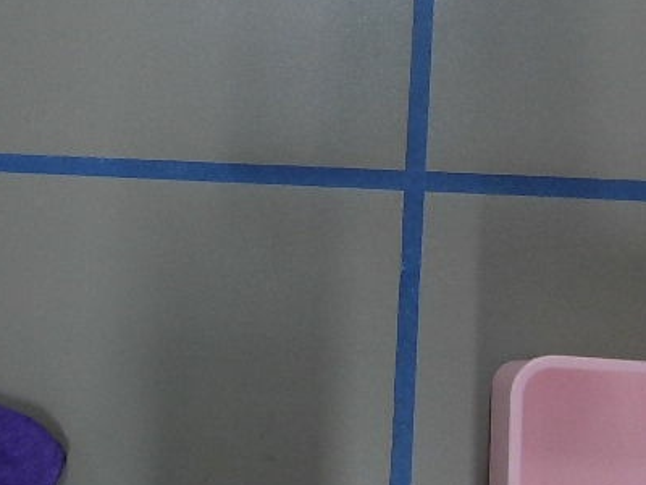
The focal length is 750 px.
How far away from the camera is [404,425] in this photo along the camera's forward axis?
36.5 centimetres

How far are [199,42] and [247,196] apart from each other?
86mm

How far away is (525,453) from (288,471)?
0.112 metres

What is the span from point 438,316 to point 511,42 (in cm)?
14.1

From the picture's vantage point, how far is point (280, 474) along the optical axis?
0.368 metres

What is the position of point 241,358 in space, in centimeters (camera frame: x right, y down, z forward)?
(-4.1, 5.7, 37.3)

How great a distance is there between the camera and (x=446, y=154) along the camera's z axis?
14.68 inches

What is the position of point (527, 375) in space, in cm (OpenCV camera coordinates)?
(6.9, 4.5, 25.9)

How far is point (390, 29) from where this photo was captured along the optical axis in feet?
1.245

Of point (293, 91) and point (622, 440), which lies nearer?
point (622, 440)

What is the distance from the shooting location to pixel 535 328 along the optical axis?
0.363 m

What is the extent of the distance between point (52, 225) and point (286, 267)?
0.126 metres

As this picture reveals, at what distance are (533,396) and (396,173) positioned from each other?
0.406ft

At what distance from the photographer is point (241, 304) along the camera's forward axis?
375 millimetres

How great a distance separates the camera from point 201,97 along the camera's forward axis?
1.261 feet

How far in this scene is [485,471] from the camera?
359mm

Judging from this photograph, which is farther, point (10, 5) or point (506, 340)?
point (10, 5)

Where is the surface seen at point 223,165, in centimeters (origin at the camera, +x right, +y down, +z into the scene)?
(-5.1, -3.9, 38.1)

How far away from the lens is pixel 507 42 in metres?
0.374

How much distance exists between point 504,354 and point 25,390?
0.242 meters
